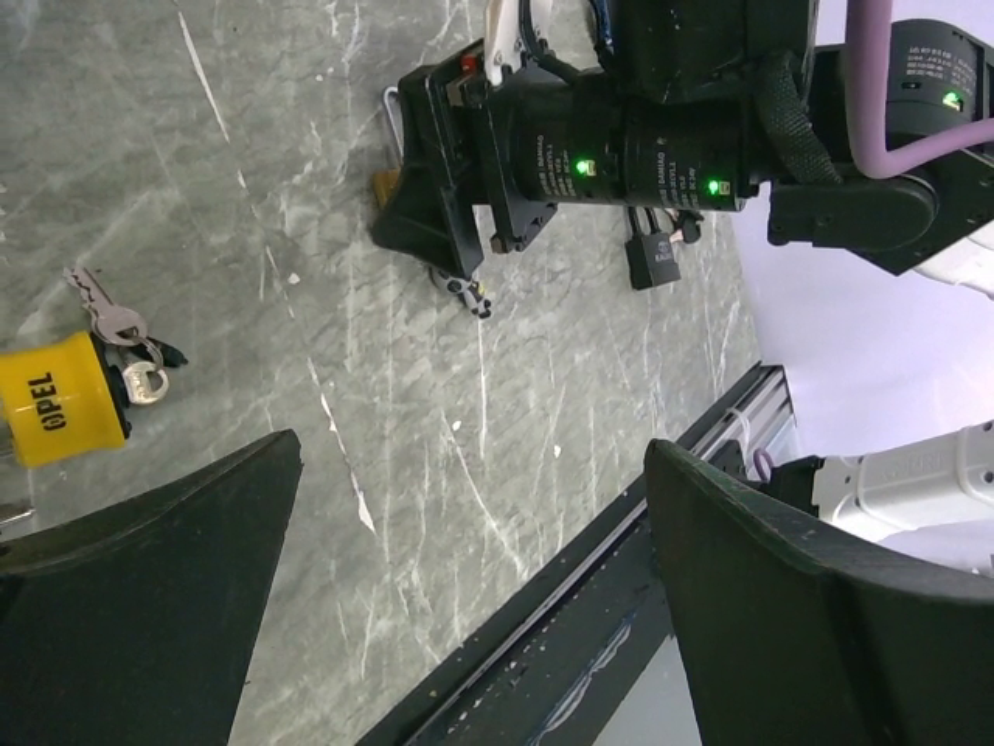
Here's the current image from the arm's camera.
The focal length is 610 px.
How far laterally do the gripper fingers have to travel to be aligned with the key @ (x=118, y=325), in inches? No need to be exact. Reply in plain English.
Laterally, the key @ (x=118, y=325) lies away from the gripper tips by 6 in to the left.
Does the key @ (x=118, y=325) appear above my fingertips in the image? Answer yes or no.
Yes.
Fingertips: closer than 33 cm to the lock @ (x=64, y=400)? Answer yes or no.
yes
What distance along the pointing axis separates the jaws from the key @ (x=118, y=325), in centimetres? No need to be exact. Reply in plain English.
Projected onto the approach axis, the distance from the fingertips to the key @ (x=118, y=325) comes to 9 cm.
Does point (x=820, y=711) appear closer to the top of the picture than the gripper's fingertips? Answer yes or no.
No.
